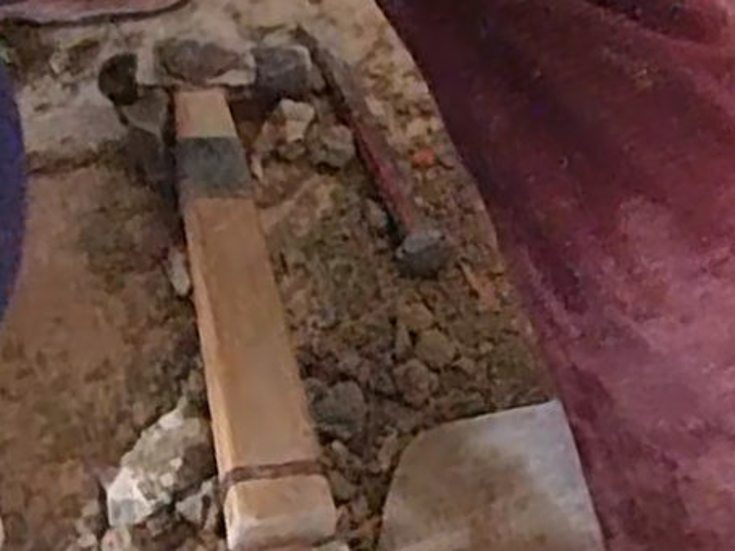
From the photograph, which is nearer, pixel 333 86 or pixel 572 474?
pixel 572 474

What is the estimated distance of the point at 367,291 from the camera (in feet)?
1.750

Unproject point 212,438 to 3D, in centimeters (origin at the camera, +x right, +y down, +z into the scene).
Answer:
(-6.4, 6.8, 46.1)

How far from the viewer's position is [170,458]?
1.497 feet

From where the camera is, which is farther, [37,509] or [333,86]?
[333,86]

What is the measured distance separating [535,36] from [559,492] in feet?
0.706

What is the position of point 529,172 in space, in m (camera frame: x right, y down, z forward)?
(0.048, -0.031, 0.326)

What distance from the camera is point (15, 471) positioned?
0.481 meters

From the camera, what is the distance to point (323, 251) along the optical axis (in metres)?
0.554

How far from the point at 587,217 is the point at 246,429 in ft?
0.584

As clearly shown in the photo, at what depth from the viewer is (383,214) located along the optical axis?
56.4 centimetres

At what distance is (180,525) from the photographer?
457 mm

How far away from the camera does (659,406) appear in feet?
1.142

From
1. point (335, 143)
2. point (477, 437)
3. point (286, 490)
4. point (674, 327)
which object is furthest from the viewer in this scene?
point (335, 143)

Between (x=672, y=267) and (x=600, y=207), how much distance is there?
28 mm

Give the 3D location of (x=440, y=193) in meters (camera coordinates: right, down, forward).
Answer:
(0.038, -0.043, 0.574)

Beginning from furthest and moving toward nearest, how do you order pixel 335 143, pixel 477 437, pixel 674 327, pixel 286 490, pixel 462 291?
1. pixel 335 143
2. pixel 462 291
3. pixel 477 437
4. pixel 286 490
5. pixel 674 327

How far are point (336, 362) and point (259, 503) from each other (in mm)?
104

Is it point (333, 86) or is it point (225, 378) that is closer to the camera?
point (225, 378)

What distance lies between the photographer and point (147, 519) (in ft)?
1.508

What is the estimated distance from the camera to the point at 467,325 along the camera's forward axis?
523mm

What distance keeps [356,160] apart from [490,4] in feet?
0.956

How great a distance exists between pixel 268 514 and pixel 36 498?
12.0 centimetres
